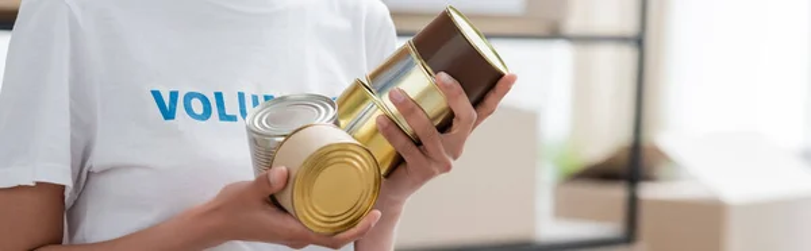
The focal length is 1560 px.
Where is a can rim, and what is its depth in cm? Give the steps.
Location: (368, 201)
Endpoints: (296, 213), (379, 165)
Span in the image = sqrt((379 - 296)^2 + (213 - 165)^2) = 96 px
Actual span: about 7.7 cm
Depth = focal length * actual span / span in the image = 1560 * 7.7 / 96 = 125.1 cm
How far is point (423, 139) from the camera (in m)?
1.317
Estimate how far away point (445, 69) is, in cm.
130.5
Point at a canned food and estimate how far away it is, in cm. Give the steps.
Location: (327, 178)
Endpoints: (299, 128), (353, 226)
Span in the image = sqrt((353 - 299)^2 + (226 - 128)^2) = 112 px
Actual span: about 8.7 cm
Depth = focal length * actual span / span in the image = 1560 * 8.7 / 112 = 121.2 cm
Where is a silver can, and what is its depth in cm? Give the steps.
Location: (284, 123)
Endpoints: (249, 146), (329, 97)
Span in the image = sqrt((329 - 249)^2 + (146 - 97)^2) = 94 px
Actual span: about 7.6 cm
Depth = focal length * actual span / span in the image = 1560 * 7.6 / 94 = 126.1 cm
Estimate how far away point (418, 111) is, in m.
1.293
